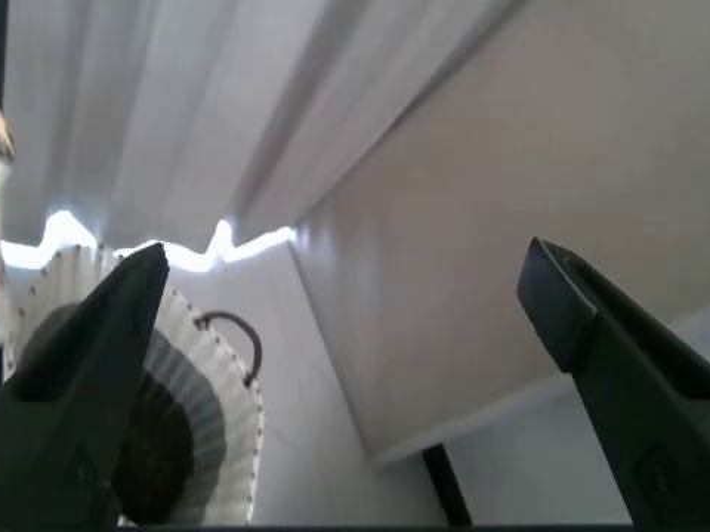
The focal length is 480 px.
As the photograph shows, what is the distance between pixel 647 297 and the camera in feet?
3.08

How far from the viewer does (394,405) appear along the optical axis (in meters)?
1.33

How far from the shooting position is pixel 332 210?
1.54 metres

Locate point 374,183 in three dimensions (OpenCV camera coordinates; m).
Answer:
(0.054, -0.241, 1.424)

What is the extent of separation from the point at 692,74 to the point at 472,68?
1.526 ft

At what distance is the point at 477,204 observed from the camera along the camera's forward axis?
47.23 inches

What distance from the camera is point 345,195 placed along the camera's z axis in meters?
1.50

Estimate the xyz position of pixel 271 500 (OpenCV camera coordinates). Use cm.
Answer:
(-20.9, 58.2, 116.7)

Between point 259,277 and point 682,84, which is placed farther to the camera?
point 259,277

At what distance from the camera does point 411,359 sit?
1.30 m

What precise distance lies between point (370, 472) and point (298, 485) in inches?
9.90

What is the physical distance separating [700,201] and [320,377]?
99.2cm

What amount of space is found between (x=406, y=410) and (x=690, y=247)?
2.426ft

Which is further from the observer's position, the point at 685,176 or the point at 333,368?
the point at 333,368

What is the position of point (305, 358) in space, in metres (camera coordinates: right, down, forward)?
(-0.151, 0.277, 1.426)

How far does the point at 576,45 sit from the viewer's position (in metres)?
1.06

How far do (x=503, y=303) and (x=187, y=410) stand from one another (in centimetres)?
73.6

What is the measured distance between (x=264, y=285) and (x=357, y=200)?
0.39 m

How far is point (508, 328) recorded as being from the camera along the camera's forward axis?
112.2 centimetres

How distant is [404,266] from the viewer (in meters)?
1.34

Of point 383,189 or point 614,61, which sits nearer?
point 614,61
